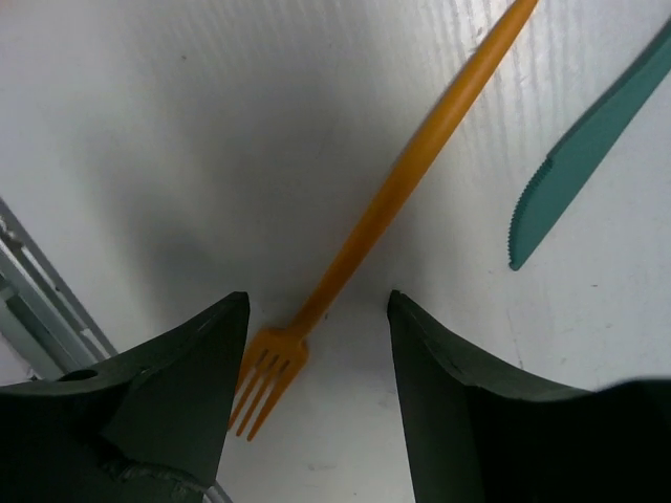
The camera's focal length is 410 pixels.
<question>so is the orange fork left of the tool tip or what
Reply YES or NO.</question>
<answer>YES</answer>
